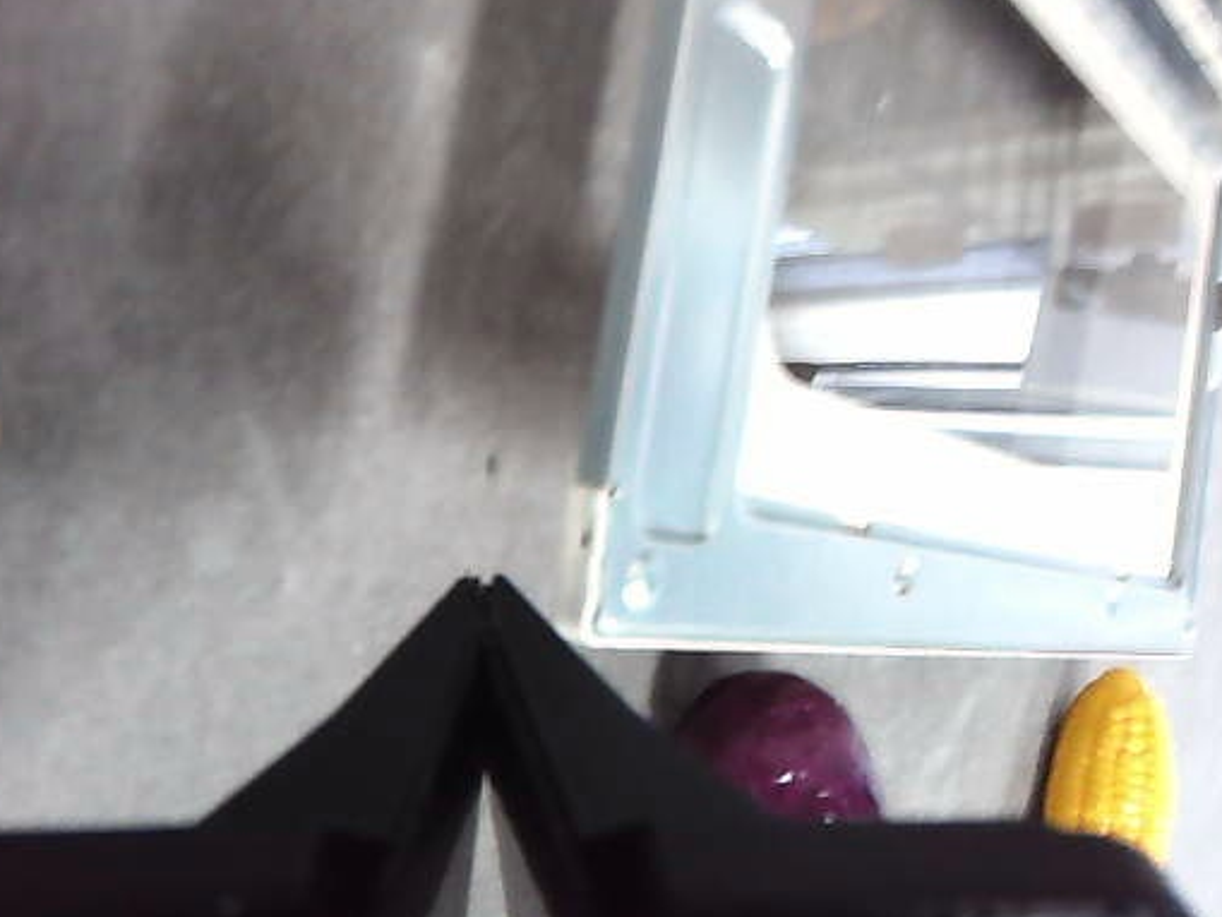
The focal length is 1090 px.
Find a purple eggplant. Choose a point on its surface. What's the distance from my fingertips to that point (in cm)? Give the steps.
Where the fingertips would meet: at (490, 654), depth: about 12.3 cm
Purple eggplant: at (781, 740), depth: about 21.3 cm
Ahead = object depth - fingertip depth = 21.3 - 12.3 = 9.0 cm
Right of the fingertips: about 5.7 cm
Down from the fingertips: about 3.8 cm
Distance = sqrt(ahead^2 + right^2 + down^2) = sqrt(9.0^2 + 5.7^2 + 3.8^2) = 11.3 cm
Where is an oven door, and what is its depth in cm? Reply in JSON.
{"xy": [680, 296], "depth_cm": 14.0}
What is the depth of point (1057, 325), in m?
0.334
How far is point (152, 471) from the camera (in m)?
0.146
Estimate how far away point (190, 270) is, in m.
0.146
